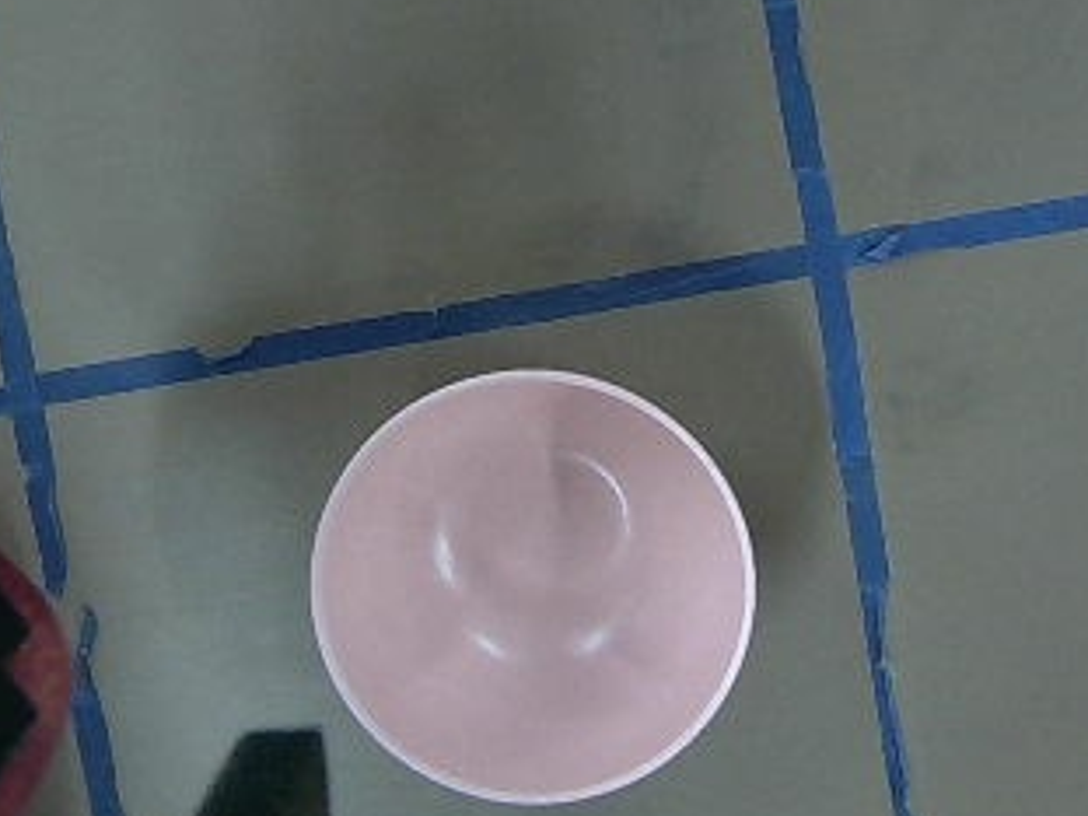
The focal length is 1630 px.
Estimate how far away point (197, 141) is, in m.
0.481
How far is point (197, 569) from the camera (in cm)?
49.2
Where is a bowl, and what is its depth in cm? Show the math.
Location: (533, 562)
Edge pixels: (313, 588), (753, 588)
Apparent size = 753 - 313 = 440 px
True size ≈ 12.1 cm
Distance from the camera = focal length * true size / apparent size = 1630 * 12.1 / 440 = 44.8 cm
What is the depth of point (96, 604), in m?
0.492
